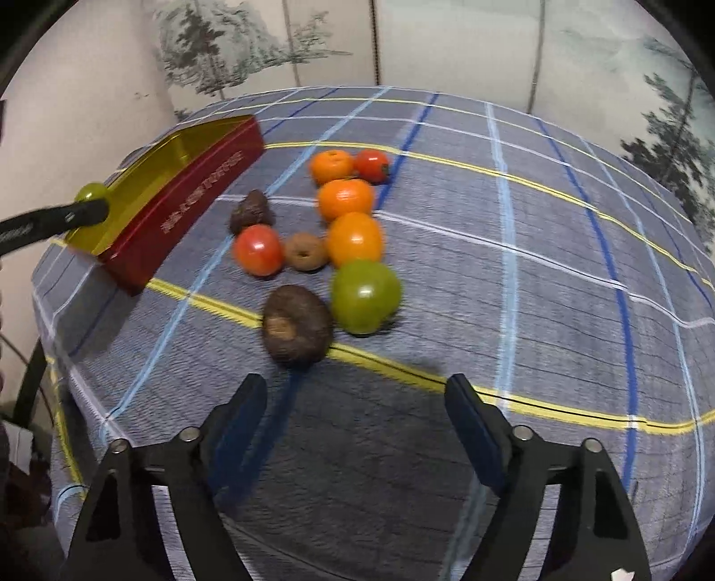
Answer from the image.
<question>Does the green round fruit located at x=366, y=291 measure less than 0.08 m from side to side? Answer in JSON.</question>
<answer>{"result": true}</answer>
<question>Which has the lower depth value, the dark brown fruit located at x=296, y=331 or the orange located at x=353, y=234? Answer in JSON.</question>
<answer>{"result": "dark brown fruit"}</answer>
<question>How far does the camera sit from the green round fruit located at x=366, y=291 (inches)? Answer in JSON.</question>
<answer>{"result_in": 4.9}</answer>
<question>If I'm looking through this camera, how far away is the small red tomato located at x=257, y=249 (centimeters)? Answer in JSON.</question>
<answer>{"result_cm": 15.7}</answer>
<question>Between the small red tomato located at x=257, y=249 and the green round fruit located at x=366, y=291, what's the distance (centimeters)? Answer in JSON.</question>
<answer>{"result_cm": 7.7}</answer>
